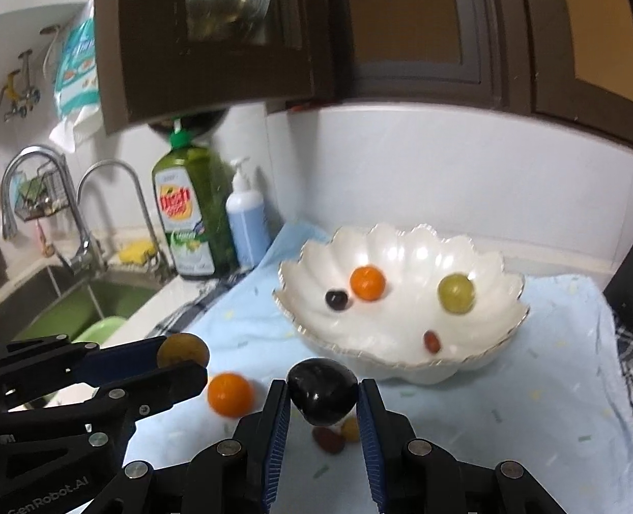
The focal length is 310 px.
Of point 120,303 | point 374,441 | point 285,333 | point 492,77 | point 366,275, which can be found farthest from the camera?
point 120,303

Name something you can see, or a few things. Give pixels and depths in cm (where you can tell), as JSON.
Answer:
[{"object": "white scalloped bowl", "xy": [400, 356]}, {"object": "glossy black plum", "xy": [321, 391], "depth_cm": 10.4}]

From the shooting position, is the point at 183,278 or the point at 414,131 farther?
the point at 183,278

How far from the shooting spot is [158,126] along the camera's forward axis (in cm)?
49.2

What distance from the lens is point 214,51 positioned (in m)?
0.255

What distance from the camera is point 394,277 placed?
436 mm

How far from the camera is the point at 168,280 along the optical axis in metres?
0.558

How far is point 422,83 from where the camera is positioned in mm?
484

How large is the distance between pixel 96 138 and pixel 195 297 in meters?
0.512

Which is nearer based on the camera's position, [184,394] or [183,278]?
[184,394]

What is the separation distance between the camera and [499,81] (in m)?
0.410

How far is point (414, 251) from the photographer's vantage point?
44.3 cm

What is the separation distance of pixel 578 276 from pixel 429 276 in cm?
24.3

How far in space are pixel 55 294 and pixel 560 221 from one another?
1.105 m

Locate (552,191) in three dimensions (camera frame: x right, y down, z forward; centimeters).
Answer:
(34.2, -11.1, 36.0)

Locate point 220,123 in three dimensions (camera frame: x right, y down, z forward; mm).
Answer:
(-162, -232, 487)

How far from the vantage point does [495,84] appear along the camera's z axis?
0.423 m

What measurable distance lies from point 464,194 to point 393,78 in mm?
264
